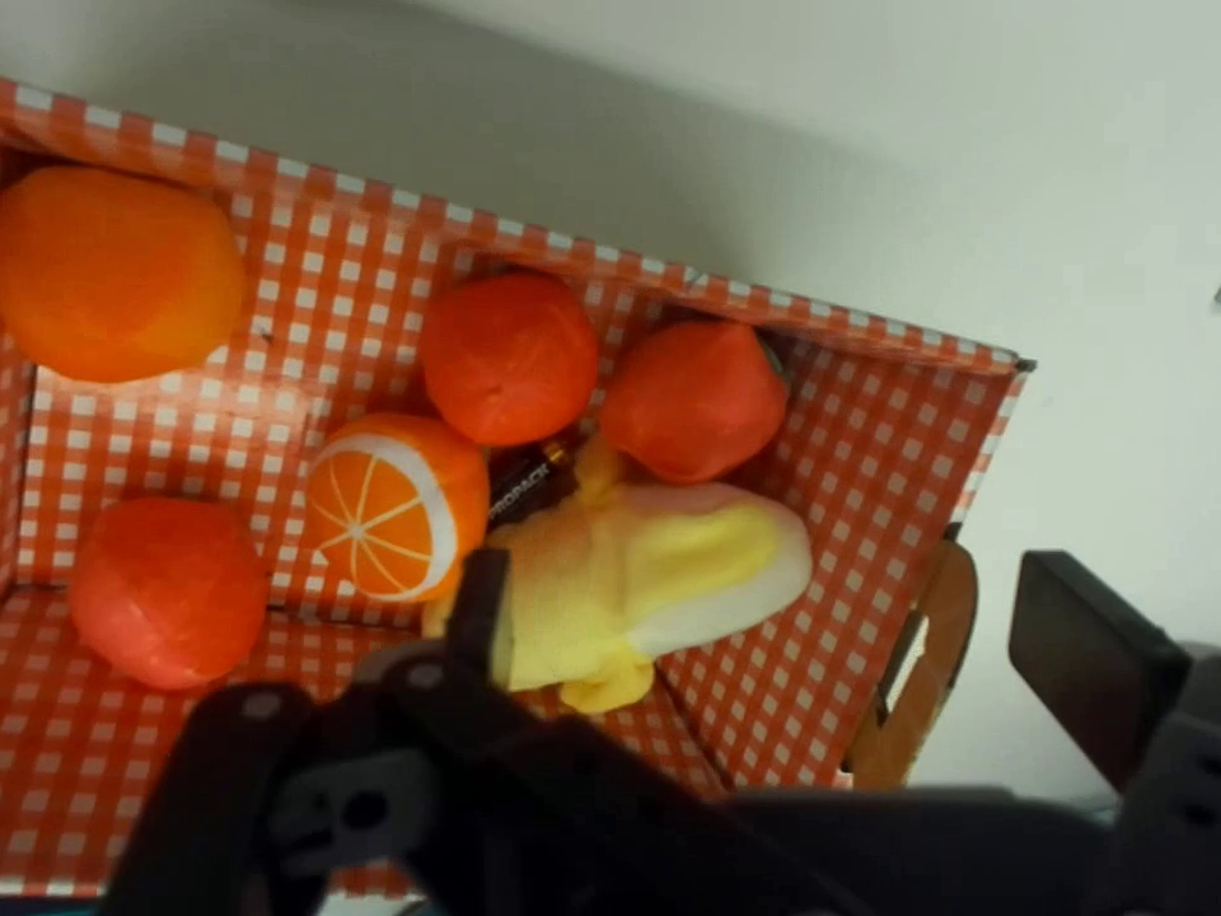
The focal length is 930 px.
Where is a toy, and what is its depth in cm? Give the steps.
Position in the image: (171, 583)
Edge pixels: (154, 686), (179, 499)
Size in pixels = sqrt((179 - 154)^2 + (686 - 499)^2) = 189 px
Actual size: about 5.2 cm
Depth = focal length * actual size / size in pixels = 930 * 5.2 / 189 = 25.6 cm
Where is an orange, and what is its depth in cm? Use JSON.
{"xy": [113, 258], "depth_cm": 21.3}
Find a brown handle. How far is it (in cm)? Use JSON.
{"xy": [888, 739], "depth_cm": 25.2}
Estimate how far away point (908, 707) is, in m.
0.24
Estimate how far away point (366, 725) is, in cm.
11.3
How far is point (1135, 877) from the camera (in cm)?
7.5
